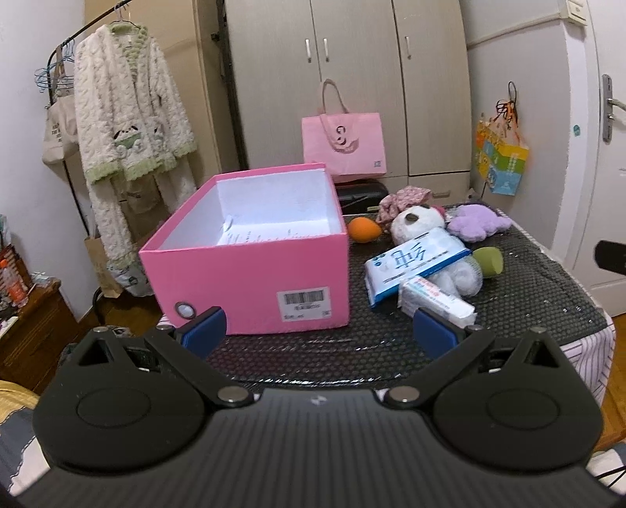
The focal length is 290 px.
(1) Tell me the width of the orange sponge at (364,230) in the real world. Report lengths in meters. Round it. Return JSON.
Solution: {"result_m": 0.04}
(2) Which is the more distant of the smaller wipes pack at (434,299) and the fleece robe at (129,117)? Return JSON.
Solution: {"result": "fleece robe"}
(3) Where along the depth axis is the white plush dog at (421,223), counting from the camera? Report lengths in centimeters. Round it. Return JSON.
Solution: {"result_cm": 38}
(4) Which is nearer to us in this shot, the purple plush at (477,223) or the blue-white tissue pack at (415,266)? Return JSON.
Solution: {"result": "blue-white tissue pack"}
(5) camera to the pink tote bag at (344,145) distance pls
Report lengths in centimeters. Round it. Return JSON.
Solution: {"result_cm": 108}
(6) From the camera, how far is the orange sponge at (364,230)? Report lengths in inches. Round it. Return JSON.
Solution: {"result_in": 17}
